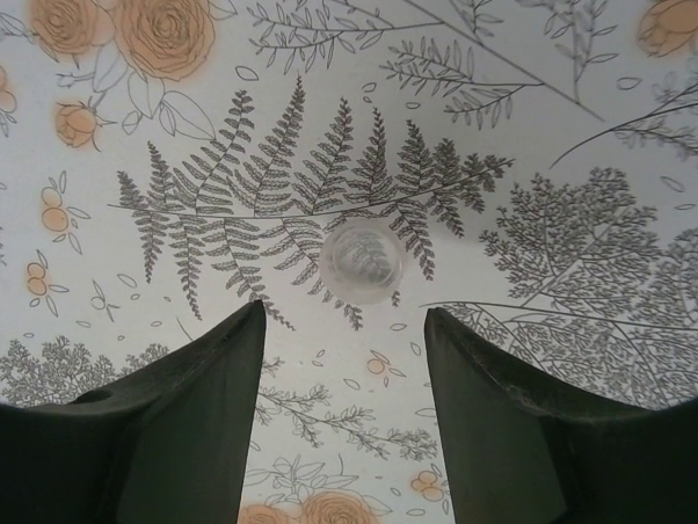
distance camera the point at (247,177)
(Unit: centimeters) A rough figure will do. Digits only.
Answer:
18
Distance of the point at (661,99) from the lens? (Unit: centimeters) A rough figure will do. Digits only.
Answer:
15
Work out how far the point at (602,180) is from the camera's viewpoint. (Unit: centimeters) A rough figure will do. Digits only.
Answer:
16
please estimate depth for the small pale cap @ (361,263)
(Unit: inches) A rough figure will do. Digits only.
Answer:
7
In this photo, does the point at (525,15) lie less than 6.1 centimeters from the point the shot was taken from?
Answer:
no
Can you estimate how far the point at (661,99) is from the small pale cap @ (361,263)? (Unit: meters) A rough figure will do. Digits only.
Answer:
0.12
